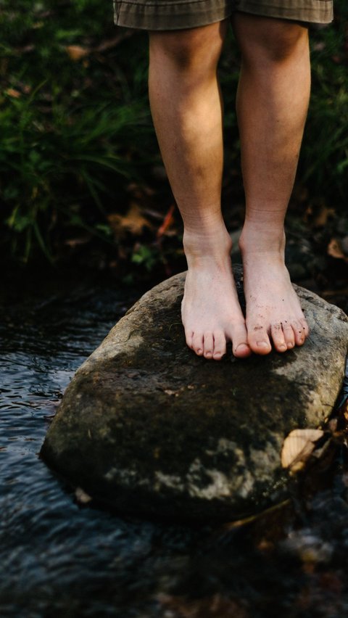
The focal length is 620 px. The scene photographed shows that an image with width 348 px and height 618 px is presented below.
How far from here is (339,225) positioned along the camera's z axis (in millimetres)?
3322

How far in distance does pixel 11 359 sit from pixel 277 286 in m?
1.03

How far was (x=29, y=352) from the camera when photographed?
2365 mm

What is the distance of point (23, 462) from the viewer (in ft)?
5.47

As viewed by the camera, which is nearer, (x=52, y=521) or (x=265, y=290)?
(x=52, y=521)

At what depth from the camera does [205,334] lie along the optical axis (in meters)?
1.83

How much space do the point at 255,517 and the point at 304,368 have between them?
0.47 meters

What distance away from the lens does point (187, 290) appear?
2.00 meters

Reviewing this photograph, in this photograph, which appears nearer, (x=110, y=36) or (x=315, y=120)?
(x=315, y=120)

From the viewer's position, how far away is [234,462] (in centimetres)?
149

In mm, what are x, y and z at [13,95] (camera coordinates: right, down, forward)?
(-989, -1315, 3787)

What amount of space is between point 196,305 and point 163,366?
0.84 feet

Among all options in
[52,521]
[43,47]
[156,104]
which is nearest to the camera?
[52,521]

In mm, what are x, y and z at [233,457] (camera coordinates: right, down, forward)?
(144, 360, 1495)

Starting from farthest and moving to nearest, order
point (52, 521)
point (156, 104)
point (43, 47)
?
point (43, 47) → point (156, 104) → point (52, 521)

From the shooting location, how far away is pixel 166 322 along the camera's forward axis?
202cm

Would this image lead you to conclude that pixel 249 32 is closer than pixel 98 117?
Yes

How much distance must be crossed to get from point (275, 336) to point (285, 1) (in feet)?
2.97

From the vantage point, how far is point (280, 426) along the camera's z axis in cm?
158

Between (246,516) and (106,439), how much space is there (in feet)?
1.28

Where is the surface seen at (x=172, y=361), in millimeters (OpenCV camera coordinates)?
(-5, 155, 1812)

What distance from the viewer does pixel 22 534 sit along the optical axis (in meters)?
1.41

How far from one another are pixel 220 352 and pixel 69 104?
2.70m
